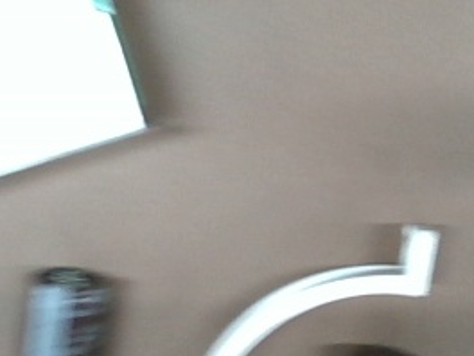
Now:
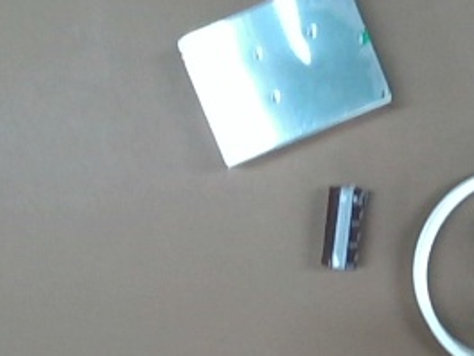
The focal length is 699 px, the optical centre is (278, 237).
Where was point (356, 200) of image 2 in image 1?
[79, 309]
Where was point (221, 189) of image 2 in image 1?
out of view
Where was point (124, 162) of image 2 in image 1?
out of view
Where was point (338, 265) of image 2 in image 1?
out of view
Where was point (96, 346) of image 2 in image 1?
out of view
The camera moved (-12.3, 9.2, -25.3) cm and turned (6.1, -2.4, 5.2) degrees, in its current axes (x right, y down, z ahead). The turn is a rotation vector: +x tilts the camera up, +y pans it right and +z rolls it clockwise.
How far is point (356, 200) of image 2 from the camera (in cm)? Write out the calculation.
In image 1: (79, 309)
Lens distortion: small
Corrected for the turn = (79, 309) rotated by (-6.1, 2.4, -5.2) degrees = (118, 401)
Disparity in x = 118 - 356 = -238 px
Pixels from centre = 118 - 278 = -160 px
Depth = (focal length · move right - pixels from centre · move ahead) / disparity = (699 · (-12.3) - (-160) · (-25.3)) / (-238) = (-8597.7 - 4048) / (-238) = -12645.7 / (-238) = 53.1 cm
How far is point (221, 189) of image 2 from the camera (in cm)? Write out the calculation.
In image 1: out of view, so can't triangulate
Estimated depth ≈ 55.6 cm
